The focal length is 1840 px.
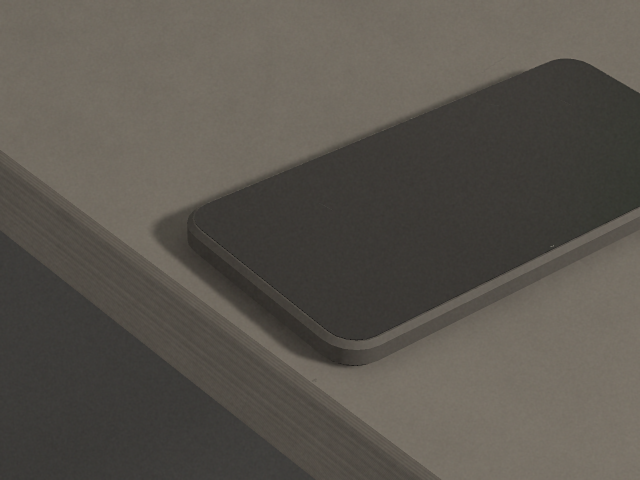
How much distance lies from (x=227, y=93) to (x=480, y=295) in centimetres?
12.7

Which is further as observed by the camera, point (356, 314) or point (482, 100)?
point (482, 100)

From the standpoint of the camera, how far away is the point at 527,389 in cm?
46.4

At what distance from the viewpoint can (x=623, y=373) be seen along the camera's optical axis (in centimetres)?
47.1

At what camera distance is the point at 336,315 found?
18.55 inches

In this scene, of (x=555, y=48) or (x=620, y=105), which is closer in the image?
(x=620, y=105)

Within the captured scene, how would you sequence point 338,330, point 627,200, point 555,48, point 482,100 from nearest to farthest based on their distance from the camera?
point 338,330
point 627,200
point 482,100
point 555,48

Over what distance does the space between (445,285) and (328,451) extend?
5.5cm

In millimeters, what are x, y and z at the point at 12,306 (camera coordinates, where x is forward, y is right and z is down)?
(1355, -226, 49)

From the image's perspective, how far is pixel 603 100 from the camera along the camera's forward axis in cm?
56.3

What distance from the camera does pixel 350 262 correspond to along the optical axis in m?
0.490

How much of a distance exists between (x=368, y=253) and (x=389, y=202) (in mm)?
25

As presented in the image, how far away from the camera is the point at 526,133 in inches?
21.48

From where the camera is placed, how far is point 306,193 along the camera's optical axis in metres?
0.515

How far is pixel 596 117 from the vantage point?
0.555m

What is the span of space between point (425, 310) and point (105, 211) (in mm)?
101

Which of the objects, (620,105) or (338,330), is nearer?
(338,330)

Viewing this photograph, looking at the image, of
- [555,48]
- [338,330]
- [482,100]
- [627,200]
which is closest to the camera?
[338,330]

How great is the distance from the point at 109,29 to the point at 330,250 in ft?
0.480

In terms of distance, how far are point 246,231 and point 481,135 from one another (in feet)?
0.281

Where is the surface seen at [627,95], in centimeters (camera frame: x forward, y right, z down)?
(56.6, 9.4, -4.4)

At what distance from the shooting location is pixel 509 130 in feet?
1.793

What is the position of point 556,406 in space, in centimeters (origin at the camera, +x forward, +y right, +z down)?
(45.9, 5.9, 4.1)
